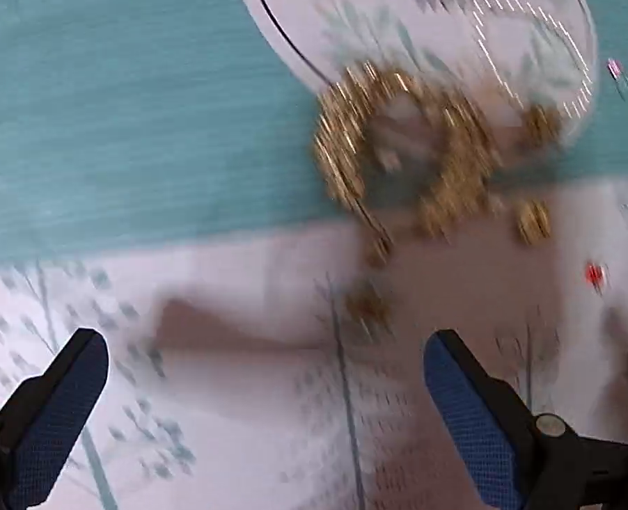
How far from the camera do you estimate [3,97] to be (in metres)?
0.128

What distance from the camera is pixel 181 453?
0.467 ft

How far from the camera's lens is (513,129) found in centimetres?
17.1

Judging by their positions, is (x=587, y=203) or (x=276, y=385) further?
(x=587, y=203)

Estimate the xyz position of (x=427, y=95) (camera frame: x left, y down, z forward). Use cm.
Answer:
(-4.6, -6.1, 15.6)

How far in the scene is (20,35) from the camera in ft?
0.422

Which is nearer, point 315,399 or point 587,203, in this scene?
point 315,399

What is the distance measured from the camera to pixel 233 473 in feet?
0.480

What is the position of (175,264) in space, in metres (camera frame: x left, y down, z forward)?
(0.048, 0.004, 0.143)

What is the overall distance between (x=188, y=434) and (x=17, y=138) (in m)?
0.130

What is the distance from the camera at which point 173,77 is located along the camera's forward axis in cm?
14.2

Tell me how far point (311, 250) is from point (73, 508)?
14.5 centimetres

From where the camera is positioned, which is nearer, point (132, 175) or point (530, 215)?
point (132, 175)

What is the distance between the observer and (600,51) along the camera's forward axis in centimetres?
18.8

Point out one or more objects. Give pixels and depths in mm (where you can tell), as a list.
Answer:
- gold ornament [410,152]: 160 mm
- small red-stone ring [594,274]
- pearl bracelet [528,55]

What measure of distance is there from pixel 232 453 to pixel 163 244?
0.082 metres

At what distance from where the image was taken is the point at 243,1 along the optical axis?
0.485 feet
